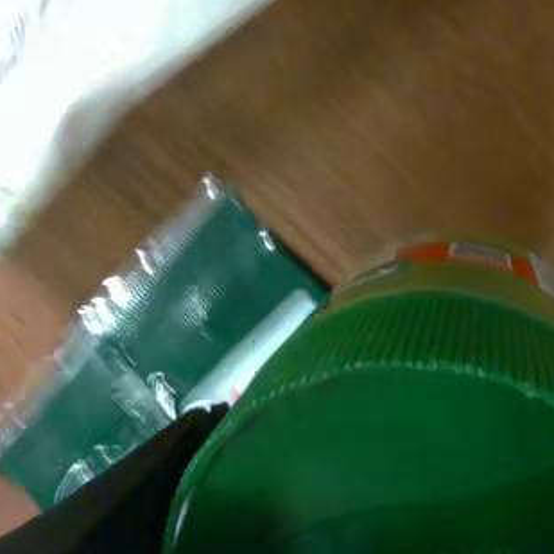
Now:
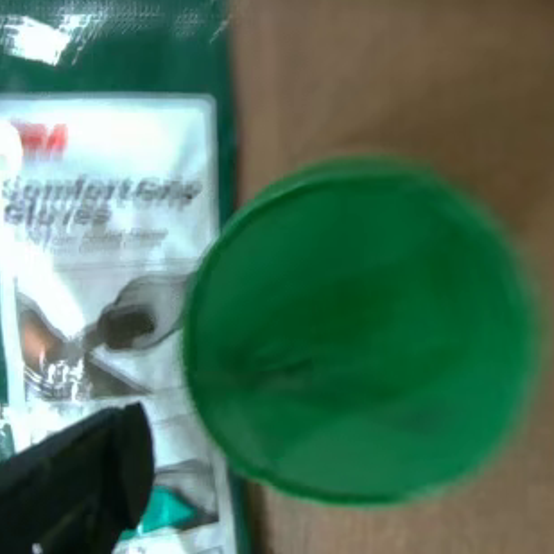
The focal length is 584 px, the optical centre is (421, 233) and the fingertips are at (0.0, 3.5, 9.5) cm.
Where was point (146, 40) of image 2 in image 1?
[231, 289]
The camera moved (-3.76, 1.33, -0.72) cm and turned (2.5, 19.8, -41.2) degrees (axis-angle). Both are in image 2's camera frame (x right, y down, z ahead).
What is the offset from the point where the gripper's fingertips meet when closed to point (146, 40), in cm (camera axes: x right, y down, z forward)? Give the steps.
In image 1: (231, 289)
Lens distortion: small
Without the rotation = (231, 289) rotated by (-2.5, -19.8, 41.2) degrees = (-10, 80)
Shift in x = -10 - 146 = -156 px
Pixels from centre = -10 - 421 = -431 px
Depth = (focal length * move right - pixels from centre * move ahead) / shift = (584 * (-3.76) - (-431) * (-0.72)) / (-156) = (-2195.84 - 310.32) / (-156) = -2506.16 / (-156) = 16.1 cm
Right of the camera = (x - centre x) * depth / focal length = (146 - 421) * 16.1 / 584 = -7.6 cm
Down from the camera = (y - centre y) * depth / focal length = (40 - 233) * 16.1 / 584 = -5.3 cm
From the fingertips = (right, down, depth) - fingertips = (-7.6, -5.3, 16.1) - (0.0, 3.5, 9.5) = (-7.6, -8.8, 6.6) cm
Between the fingers? no
